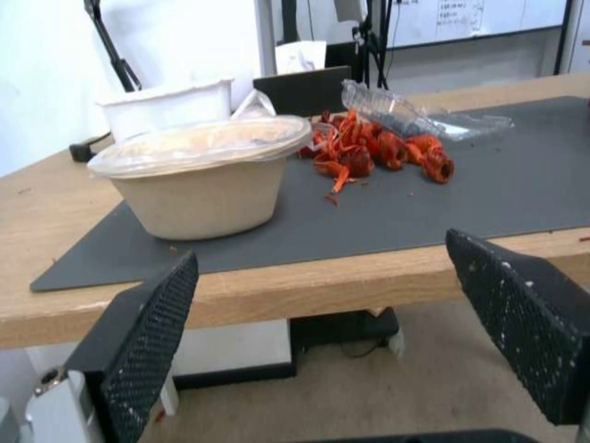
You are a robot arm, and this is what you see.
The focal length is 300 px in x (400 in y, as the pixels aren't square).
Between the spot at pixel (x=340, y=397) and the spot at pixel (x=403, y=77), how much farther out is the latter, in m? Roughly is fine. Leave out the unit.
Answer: 1.56
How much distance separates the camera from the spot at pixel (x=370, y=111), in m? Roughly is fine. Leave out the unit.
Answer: 0.45
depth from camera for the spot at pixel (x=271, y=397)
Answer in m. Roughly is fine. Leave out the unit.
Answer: 1.10
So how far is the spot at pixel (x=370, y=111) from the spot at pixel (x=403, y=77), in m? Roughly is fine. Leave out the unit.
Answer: 2.49
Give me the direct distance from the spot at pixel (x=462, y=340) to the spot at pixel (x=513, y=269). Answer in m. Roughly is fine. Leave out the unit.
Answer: 1.33
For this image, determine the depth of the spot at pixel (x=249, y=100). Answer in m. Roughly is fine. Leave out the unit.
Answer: 0.44
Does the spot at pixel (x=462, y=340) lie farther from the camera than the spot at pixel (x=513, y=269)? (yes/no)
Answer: yes
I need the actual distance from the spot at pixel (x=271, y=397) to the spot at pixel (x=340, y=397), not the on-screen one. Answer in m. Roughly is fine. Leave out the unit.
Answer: 0.25
